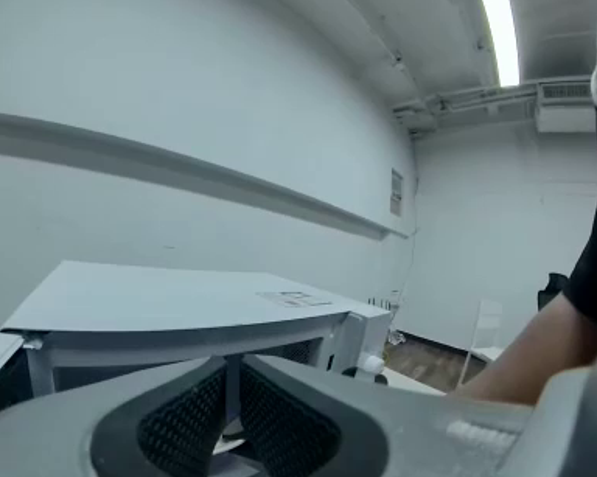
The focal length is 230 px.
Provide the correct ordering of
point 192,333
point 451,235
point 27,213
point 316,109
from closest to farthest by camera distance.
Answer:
point 192,333 → point 27,213 → point 316,109 → point 451,235

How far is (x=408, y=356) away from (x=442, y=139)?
2.975 metres

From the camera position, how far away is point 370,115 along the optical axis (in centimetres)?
245.3

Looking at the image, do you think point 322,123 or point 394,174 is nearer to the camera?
point 322,123

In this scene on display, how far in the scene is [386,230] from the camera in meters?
3.033

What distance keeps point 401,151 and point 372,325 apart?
11.070 feet

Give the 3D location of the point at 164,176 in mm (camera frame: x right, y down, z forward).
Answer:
(-703, -343, 1091)

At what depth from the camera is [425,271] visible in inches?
130.70

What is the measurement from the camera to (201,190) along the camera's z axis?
1.261 m

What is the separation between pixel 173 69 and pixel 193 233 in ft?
3.030

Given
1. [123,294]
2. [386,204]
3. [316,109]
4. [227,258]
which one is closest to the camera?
[123,294]

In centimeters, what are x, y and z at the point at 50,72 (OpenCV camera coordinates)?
(-100.4, -75.6, 52.0)

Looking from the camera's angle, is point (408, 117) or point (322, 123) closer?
point (322, 123)

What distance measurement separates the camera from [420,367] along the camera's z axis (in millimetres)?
2386

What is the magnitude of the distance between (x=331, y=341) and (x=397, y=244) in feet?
10.577

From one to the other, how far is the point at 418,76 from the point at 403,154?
1017 millimetres

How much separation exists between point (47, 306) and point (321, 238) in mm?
2041

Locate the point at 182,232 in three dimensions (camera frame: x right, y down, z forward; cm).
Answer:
(-63.9, -3.7, 119.5)

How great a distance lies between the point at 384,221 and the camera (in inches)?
108.69

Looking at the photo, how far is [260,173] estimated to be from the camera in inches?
55.26

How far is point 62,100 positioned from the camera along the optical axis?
59.0 centimetres

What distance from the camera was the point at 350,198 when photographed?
2172 millimetres

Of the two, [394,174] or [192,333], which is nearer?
[192,333]
